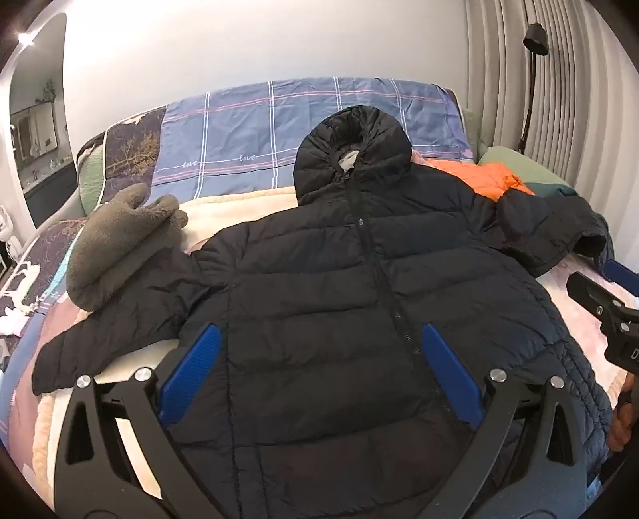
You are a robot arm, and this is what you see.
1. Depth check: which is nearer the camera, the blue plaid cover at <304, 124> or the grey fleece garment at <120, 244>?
the grey fleece garment
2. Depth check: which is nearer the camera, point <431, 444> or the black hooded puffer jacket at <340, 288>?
point <431, 444>
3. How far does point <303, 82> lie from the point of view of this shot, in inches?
37.8 inches
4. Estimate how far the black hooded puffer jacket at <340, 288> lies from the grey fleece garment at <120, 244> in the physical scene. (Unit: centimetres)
35.3 centimetres
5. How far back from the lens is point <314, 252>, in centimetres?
34.9 centimetres
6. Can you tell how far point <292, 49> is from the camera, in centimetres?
94.8 centimetres
